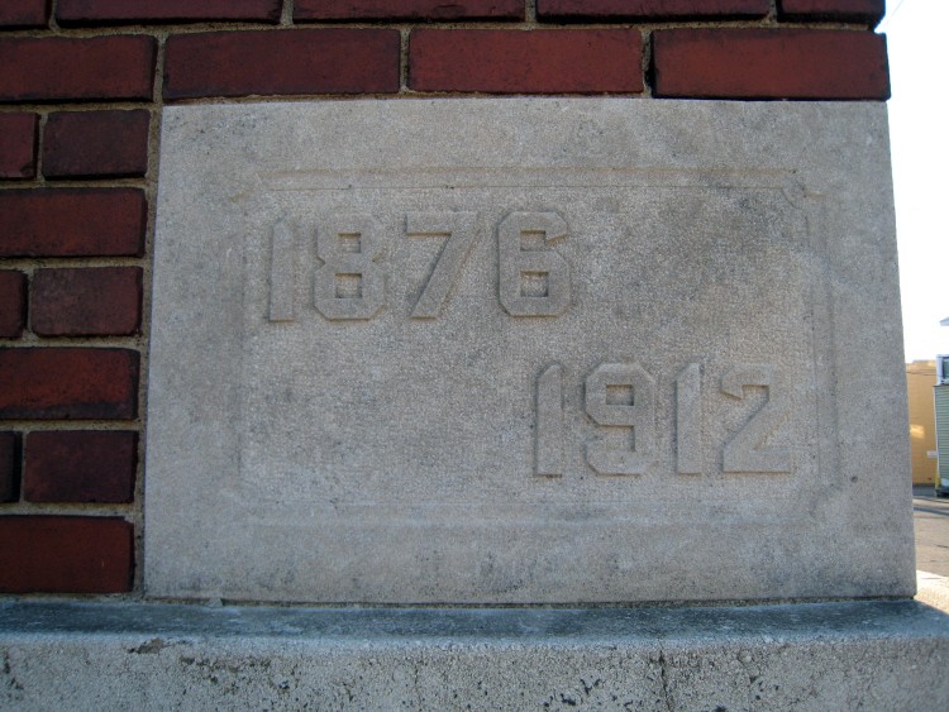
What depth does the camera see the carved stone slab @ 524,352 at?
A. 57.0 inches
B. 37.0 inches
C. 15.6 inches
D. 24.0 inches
B. 37.0 inches
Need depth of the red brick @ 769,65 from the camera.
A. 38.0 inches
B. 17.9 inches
A. 38.0 inches
